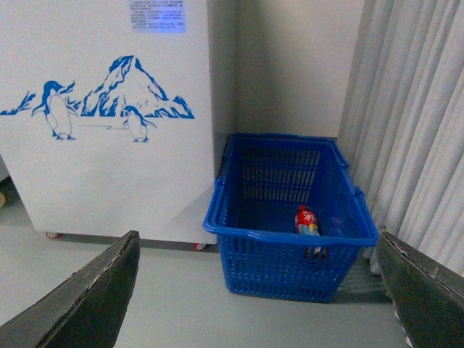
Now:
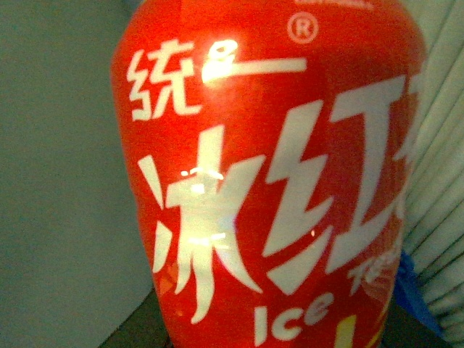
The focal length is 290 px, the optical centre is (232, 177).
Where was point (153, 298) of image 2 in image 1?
on the gripper
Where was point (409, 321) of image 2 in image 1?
on the gripper
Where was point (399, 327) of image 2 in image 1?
on the gripper
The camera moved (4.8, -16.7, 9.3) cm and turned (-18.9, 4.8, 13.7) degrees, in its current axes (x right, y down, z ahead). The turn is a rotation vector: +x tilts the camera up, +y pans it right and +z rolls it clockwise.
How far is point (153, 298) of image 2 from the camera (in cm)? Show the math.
In image 1: it moves with the camera, so can't triangulate
Depth by eye ≈ 7.2 cm
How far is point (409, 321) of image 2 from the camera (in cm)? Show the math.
In image 1: it moves with the camera, so can't triangulate
Depth by eye ≈ 6.5 cm
